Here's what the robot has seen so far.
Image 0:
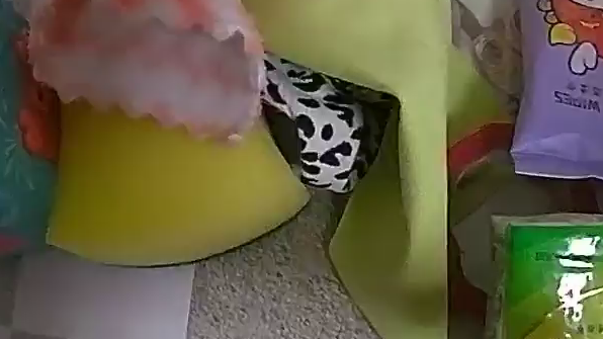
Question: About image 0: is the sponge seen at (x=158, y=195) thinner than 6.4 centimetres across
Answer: Yes.

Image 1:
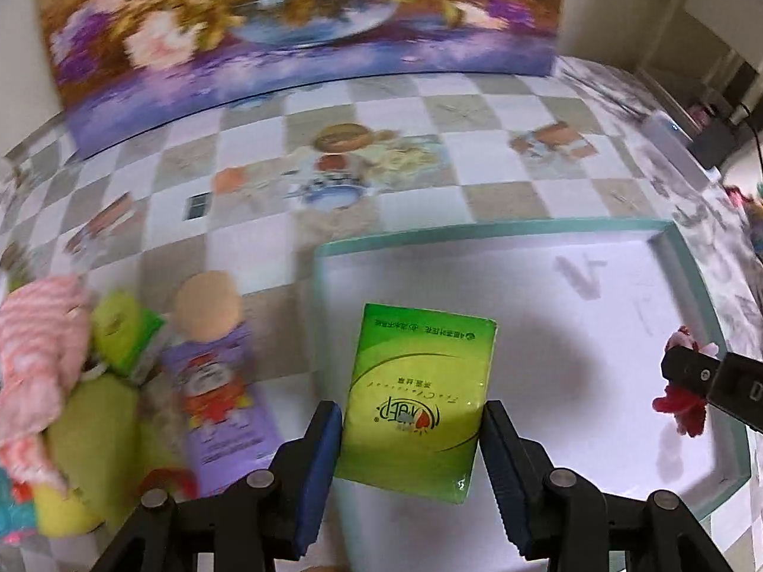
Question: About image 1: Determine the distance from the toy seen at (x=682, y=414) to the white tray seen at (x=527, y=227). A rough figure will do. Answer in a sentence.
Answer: They're about 16 centimetres apart.

